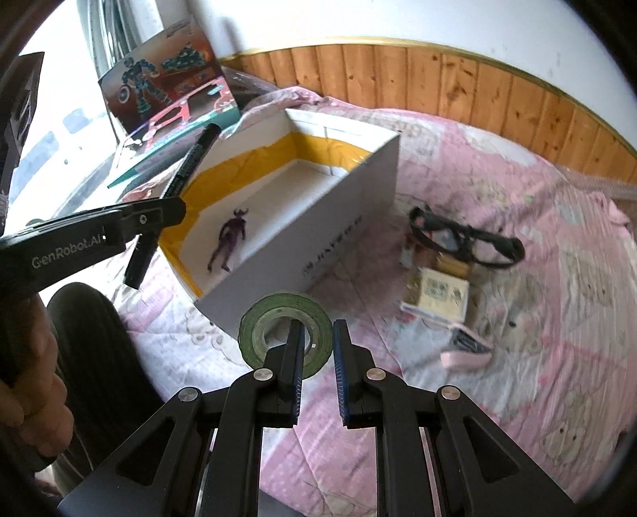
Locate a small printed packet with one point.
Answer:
(442, 296)

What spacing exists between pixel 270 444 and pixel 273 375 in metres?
0.195

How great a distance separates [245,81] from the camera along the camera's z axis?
70.2cm

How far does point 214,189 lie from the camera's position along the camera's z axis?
37.0 cm

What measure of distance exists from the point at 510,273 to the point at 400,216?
0.191 m

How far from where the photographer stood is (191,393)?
0.066 m

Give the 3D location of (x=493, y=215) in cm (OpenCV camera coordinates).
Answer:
(29.1, -7.9, 31.7)

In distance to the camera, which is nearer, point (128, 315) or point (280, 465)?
point (280, 465)

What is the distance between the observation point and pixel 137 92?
56.6 cm

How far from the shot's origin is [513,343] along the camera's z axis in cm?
21.5

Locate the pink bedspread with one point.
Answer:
(538,318)

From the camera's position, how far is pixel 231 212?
0.398 metres

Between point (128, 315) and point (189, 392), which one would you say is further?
point (128, 315)

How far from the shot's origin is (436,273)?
0.863 feet

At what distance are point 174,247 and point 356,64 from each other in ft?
2.162

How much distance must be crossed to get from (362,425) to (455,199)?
1.328 ft

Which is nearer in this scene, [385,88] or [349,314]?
[349,314]

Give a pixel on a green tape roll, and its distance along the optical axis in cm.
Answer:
(255, 330), 11.9 cm

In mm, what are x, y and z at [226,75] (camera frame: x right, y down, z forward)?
(-339, -719, 687)

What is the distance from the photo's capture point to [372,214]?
335mm
